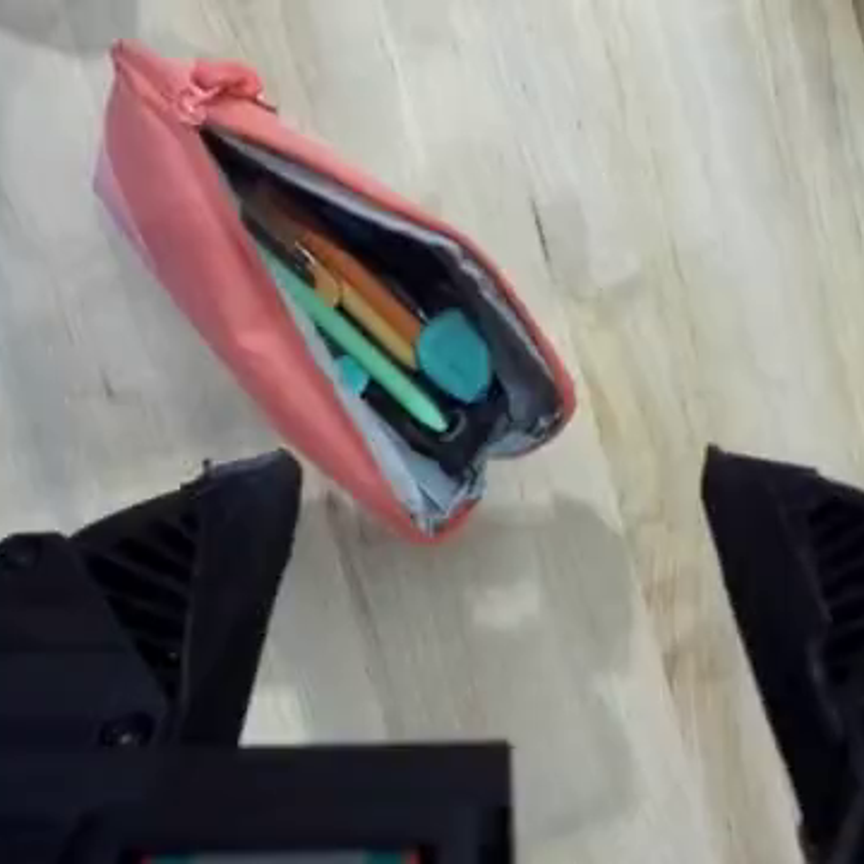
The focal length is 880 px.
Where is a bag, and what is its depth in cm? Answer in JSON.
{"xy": [361, 320], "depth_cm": 38.0}
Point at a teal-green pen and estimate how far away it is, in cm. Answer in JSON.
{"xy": [421, 404], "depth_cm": 37.7}
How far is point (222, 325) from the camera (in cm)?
33.1
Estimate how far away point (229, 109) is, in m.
0.31
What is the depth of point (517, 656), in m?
0.42
